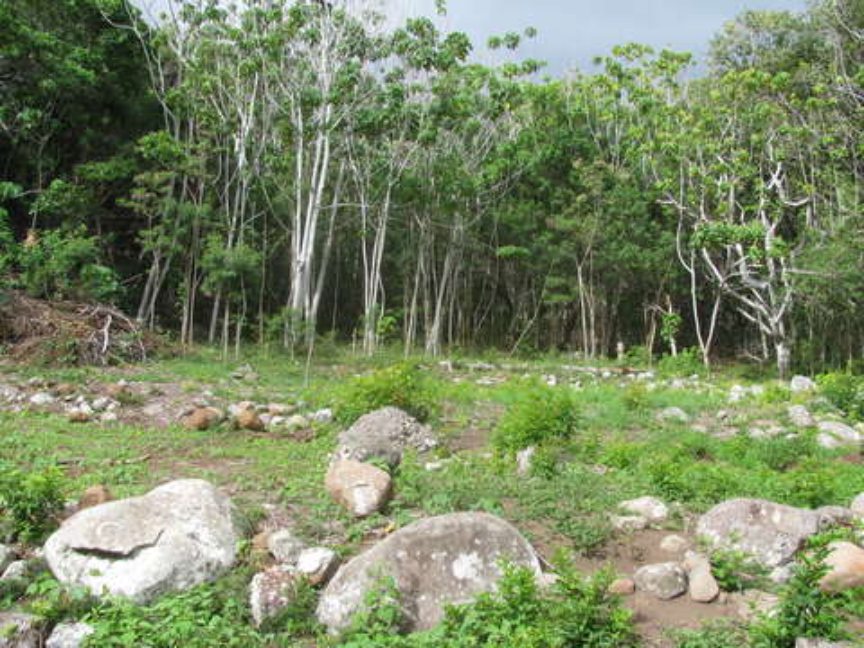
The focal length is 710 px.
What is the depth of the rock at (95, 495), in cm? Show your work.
Endpoints: (77, 505), (112, 494)
Physical size ≈ 24.8 cm
Size in pixels = √((112 − 77)² + (505 − 494)²) = 37 px
Distance from the camera = focal length × physical size / size in pixels = 710 × 24.8 / 37 = 475.9 cm
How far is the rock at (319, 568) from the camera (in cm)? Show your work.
Endpoints: (334, 550), (309, 582)
Physical size ≈ 22.7 cm
Size in pixels = √((334 − 309)² + (582 − 550)²) = 41 px
Distance from the camera = focal length × physical size / size in pixels = 710 × 22.7 / 41 = 393.1 cm
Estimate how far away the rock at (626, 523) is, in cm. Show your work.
Endpoints: (610, 522), (648, 522)
Physical size ≈ 26.1 cm
Size in pixels = 648 − 610 = 38 px
Distance from the camera = focal length × physical size / size in pixels = 710 × 26.1 / 38 = 487.7 cm
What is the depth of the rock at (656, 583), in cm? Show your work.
Endpoints: (633, 580), (687, 581)
Physical size ≈ 30.4 cm
Size in pixels = √((687 − 633)² + (581 − 580)²) = 54 px
Distance from the camera = focal length × physical size / size in pixels = 710 × 30.4 / 54 = 399.7 cm
